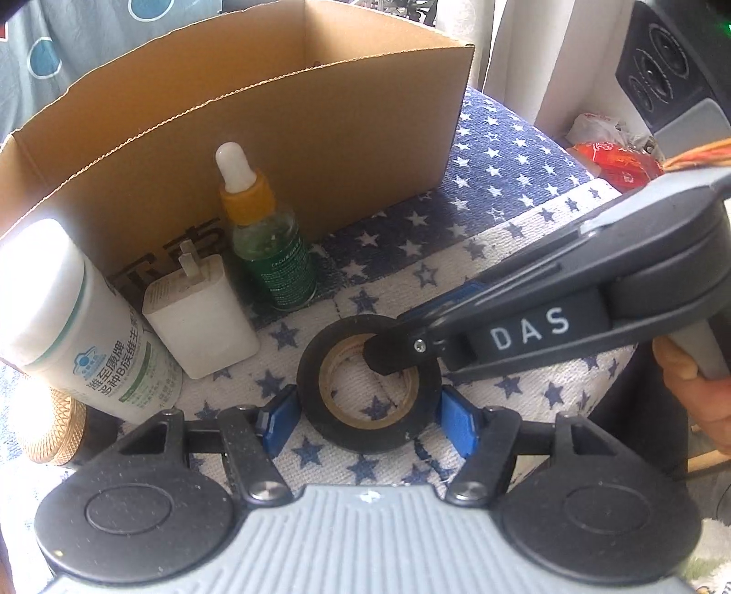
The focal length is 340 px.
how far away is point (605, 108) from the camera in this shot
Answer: Around 1.019 m.
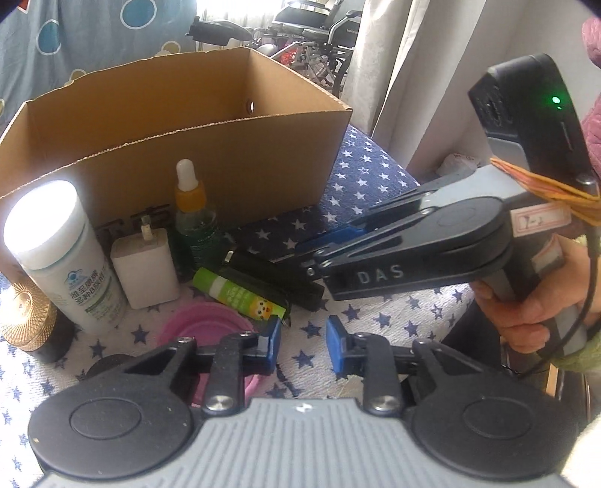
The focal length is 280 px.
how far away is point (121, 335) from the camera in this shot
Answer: Around 0.174 m.
